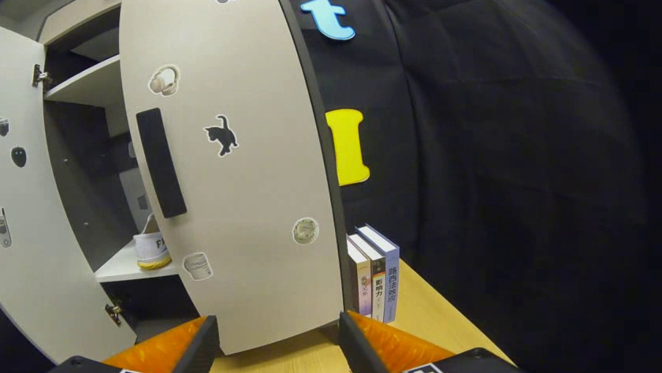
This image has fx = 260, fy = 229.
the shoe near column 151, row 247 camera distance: 32.5 centimetres.
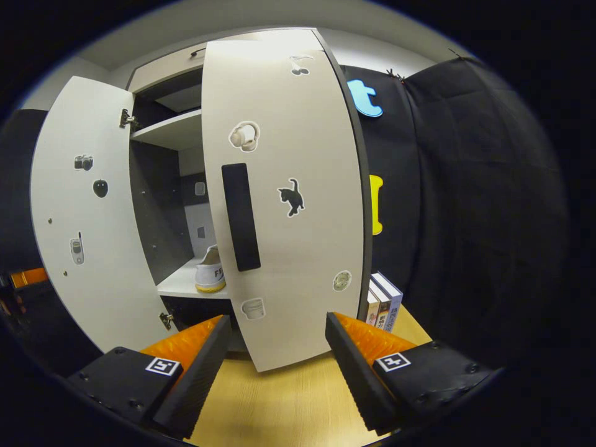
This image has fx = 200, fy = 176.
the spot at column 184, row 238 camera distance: 59.2 centimetres.
